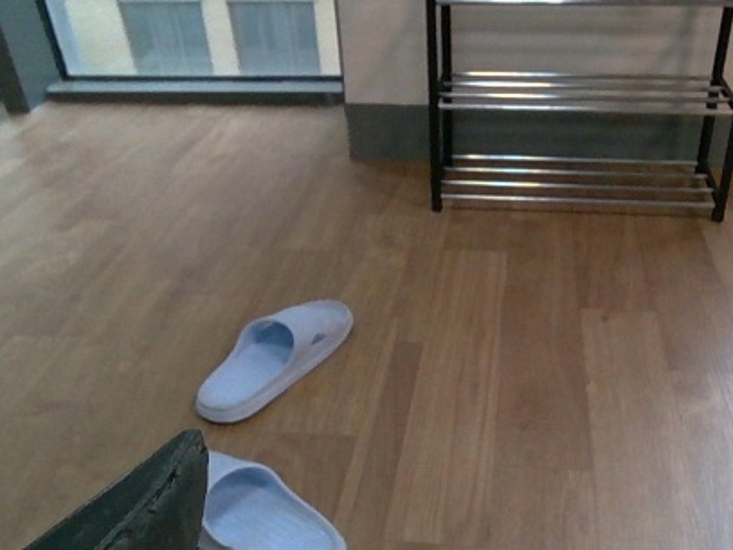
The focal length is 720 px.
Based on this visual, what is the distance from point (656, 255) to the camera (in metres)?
1.135

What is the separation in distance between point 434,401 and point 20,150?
1.350 meters

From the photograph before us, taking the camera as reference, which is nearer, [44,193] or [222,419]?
[222,419]

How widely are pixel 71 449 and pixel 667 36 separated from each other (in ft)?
3.978

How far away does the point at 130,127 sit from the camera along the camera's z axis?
6.201 ft

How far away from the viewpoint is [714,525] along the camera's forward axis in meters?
0.674

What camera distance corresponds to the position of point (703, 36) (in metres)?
1.309

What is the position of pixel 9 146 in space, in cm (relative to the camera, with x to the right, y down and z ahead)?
(-84.4, -30.4, 181.4)

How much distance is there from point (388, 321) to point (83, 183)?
0.865 m

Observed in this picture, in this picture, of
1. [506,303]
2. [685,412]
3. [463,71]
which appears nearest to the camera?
[685,412]

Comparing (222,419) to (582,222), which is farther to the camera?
(582,222)

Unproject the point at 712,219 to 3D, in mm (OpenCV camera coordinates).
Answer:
(620, -101, 1228)

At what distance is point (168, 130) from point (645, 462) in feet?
4.786

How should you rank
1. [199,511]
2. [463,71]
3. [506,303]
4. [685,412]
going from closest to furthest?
[199,511]
[685,412]
[506,303]
[463,71]

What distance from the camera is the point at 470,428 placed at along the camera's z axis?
0.825 m

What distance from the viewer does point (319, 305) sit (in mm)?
963

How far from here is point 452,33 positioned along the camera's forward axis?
1.389 meters

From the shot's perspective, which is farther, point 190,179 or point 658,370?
point 190,179

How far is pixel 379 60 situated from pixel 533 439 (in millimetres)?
902

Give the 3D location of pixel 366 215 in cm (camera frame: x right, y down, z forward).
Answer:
(0.3, -10.9, 133.6)

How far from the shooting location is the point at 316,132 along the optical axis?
1.766 meters

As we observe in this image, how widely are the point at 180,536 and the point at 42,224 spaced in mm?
1434

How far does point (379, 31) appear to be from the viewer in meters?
1.407
